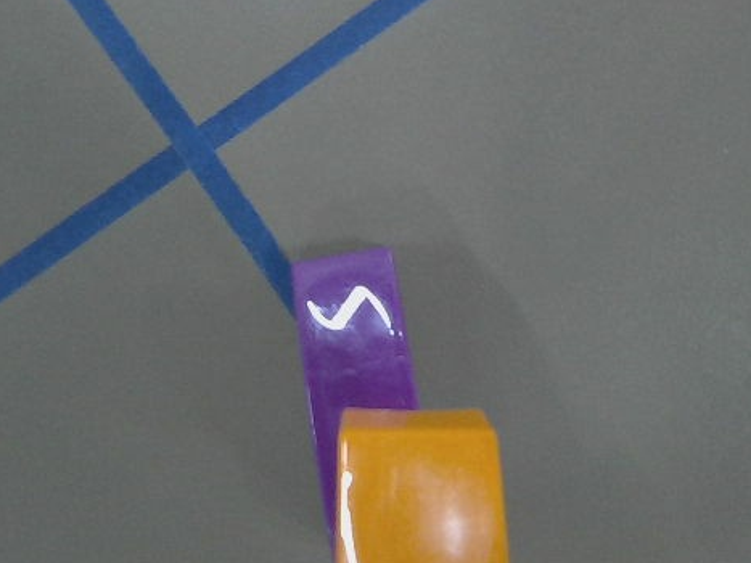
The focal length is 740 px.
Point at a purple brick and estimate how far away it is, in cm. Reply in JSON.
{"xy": [356, 338], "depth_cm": 21.2}
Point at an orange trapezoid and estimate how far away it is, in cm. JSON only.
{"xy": [422, 513], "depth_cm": 13.6}
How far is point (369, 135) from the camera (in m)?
0.242
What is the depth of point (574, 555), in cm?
23.7
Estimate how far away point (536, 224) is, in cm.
24.0
